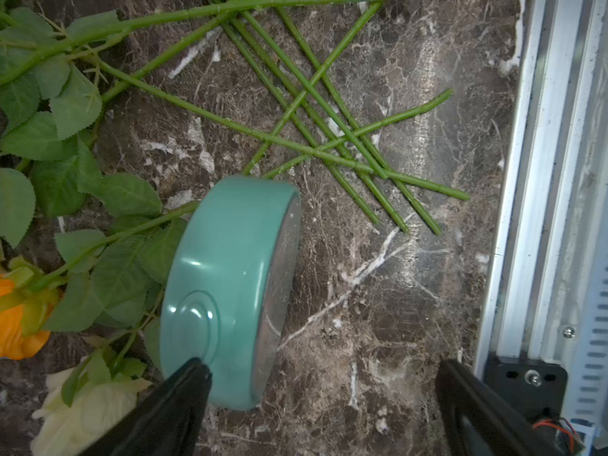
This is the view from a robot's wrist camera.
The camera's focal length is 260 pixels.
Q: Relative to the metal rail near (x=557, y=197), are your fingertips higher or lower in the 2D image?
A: Lower
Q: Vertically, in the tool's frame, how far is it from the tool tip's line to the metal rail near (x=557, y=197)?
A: 10 mm up
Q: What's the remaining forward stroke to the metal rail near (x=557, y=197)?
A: About 146 mm
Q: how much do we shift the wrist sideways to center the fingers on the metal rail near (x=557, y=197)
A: 205 mm to the right
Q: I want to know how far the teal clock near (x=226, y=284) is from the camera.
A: About 108 mm
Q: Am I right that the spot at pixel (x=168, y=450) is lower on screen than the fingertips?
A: Yes
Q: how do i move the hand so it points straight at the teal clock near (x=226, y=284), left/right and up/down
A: 40 mm to the left / 19 mm up
